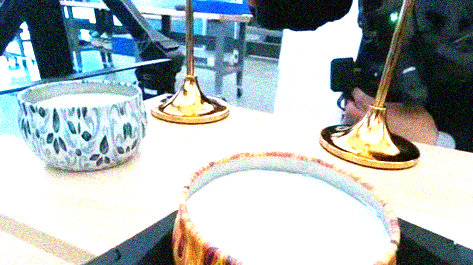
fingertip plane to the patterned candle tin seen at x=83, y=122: 36 millimetres
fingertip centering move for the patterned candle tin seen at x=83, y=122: 83 millimetres left, then 29 millimetres up
